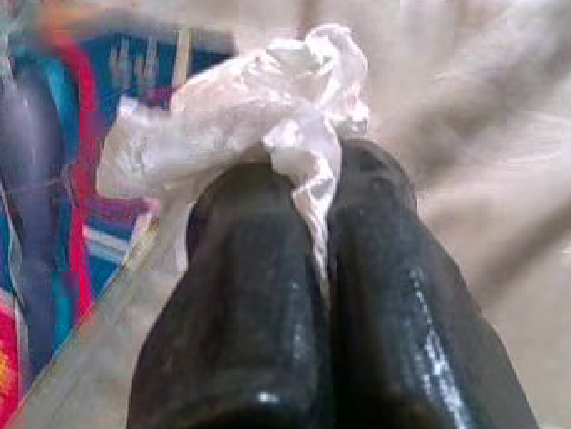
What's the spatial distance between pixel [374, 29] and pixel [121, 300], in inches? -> 5.2 inches
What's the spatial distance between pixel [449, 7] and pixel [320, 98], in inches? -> 6.5 inches
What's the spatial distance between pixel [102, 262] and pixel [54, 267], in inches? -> 0.5 inches
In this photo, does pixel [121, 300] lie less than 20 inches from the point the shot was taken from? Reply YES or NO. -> YES
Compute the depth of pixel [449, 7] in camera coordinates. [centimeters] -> 24.2 centimeters
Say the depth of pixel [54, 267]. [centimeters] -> 18.3 centimeters
